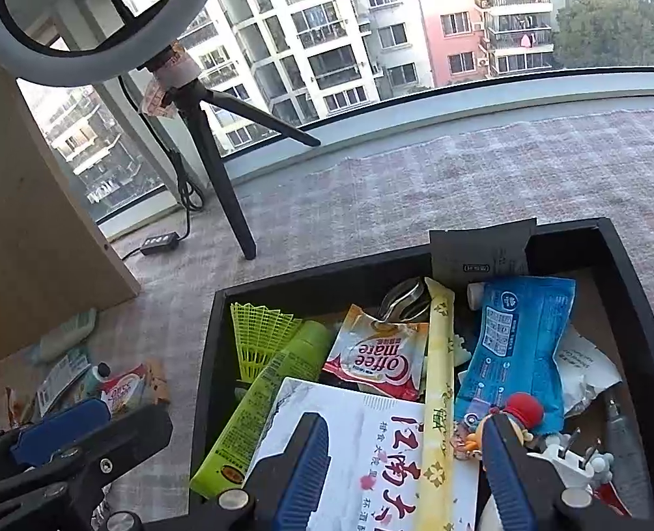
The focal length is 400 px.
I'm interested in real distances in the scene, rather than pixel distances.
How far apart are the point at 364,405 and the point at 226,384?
0.127m

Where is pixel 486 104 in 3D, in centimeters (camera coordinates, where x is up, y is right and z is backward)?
(19.9, 18.0, -42.4)

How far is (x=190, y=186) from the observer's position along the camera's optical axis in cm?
49.0

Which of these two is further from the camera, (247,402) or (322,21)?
(322,21)

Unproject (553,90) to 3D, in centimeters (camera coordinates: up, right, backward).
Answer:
(22.9, 26.5, -40.6)

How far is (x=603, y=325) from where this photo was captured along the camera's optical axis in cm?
23.7

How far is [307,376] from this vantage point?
277 millimetres

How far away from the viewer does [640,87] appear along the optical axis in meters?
0.369

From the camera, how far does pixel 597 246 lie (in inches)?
9.66

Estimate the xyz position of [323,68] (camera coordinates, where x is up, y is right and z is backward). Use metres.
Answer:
(0.237, -0.013, -0.442)

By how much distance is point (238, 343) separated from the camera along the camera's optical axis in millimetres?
301

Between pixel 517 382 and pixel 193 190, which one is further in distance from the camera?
pixel 193 190

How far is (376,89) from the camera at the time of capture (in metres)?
0.459

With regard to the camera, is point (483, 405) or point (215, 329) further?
point (215, 329)

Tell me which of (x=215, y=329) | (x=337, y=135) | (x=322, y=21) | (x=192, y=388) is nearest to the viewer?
(x=215, y=329)

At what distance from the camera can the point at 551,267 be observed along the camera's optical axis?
0.271 m

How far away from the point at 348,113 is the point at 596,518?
1.616 ft

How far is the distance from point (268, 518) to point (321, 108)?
479 mm

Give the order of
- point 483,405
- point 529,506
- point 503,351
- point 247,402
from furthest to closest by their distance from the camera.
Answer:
point 247,402, point 503,351, point 483,405, point 529,506

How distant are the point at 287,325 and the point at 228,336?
0.053 metres

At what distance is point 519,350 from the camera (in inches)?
8.69

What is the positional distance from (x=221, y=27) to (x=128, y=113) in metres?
0.140

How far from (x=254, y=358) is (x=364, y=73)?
1.147ft
